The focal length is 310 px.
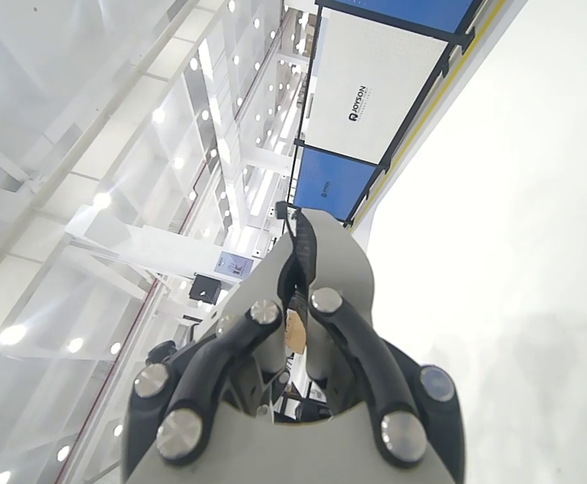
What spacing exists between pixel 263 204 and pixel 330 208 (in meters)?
4.62

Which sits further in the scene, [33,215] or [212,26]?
[212,26]

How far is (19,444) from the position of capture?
5.75m

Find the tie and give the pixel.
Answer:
(281,209)

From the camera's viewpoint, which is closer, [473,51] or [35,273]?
[473,51]

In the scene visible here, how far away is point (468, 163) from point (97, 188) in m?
6.43

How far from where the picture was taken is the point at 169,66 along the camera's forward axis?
6407 mm

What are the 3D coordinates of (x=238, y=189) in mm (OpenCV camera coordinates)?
(-1490, -1556, 8449)

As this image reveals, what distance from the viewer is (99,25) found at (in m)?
5.70

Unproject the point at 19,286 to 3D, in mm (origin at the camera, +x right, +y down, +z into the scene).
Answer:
(-4424, 720, 4830)

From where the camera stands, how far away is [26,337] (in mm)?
5312

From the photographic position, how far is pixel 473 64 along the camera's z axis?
5.812 feet

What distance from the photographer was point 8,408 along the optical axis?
5.39 m

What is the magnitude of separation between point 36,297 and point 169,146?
414.8cm

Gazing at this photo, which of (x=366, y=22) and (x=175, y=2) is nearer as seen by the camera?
(x=366, y=22)

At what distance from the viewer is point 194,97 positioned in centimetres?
751.4

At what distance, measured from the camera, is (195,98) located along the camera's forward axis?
7568 mm

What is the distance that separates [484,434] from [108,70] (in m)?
8.08
